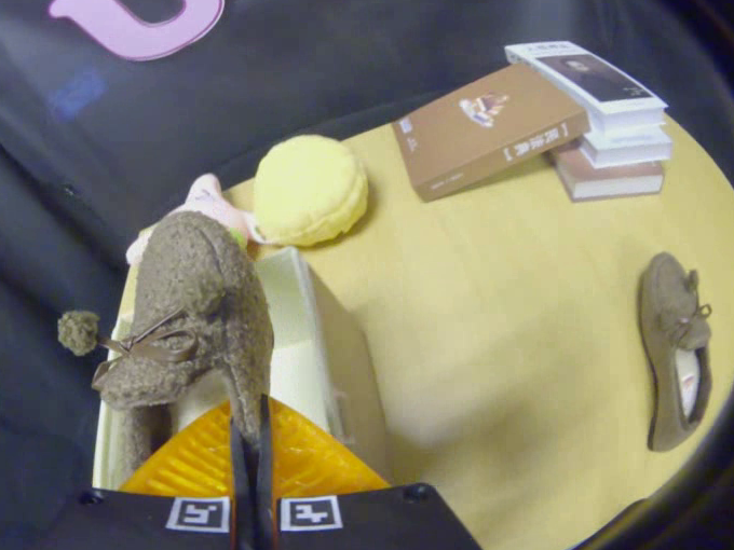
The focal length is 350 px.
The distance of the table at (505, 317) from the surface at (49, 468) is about 86.4 cm.
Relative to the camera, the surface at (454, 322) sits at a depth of 37.8 cm.
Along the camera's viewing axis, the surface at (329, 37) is 53.5 cm out.
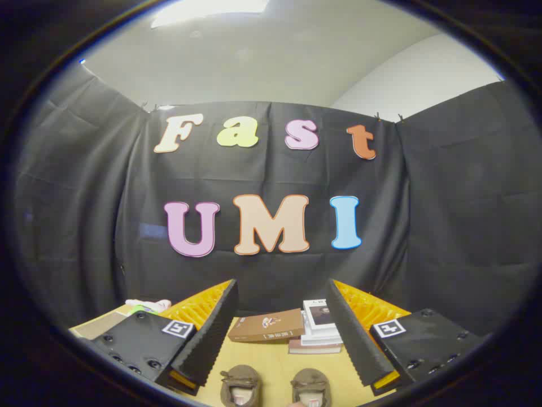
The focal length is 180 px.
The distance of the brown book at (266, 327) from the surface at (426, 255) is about 92.7 cm.
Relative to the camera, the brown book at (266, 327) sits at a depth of 50.7 cm.
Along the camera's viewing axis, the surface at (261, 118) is 110.5 cm out.
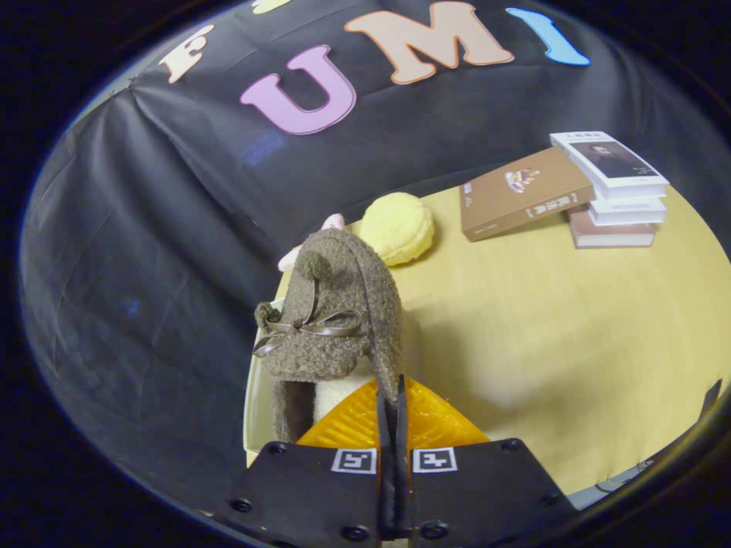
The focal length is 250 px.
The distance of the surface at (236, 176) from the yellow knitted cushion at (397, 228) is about 64.5 cm.
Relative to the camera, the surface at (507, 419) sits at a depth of 25.1 cm.
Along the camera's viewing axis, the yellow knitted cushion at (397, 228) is 46.6 cm out.
